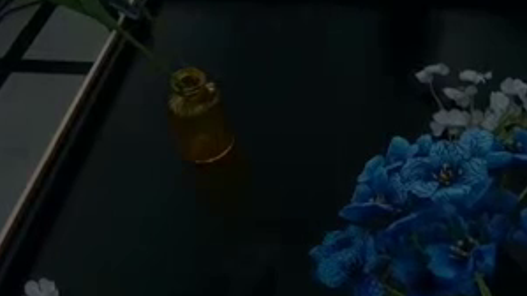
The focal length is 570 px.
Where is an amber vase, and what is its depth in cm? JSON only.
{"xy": [198, 117], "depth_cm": 57.0}
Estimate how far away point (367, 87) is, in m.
0.686
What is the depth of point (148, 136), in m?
0.647
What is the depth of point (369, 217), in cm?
24.0
